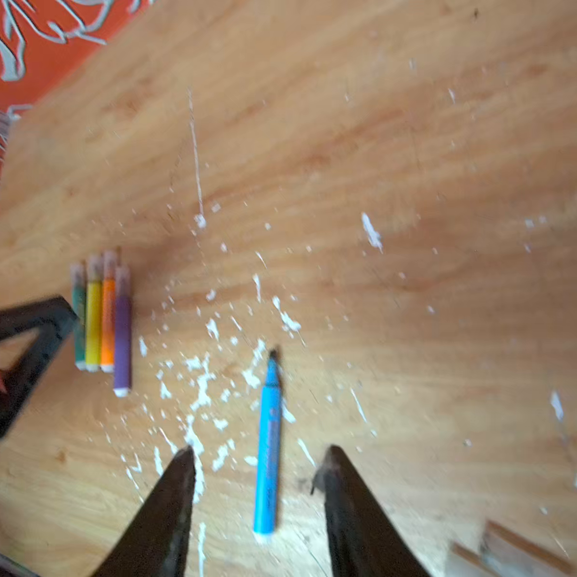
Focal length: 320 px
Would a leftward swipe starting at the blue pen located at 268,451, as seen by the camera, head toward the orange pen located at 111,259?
Yes.
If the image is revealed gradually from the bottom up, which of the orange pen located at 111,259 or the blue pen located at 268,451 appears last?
The orange pen.
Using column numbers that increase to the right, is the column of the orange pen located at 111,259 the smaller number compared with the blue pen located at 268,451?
Yes.
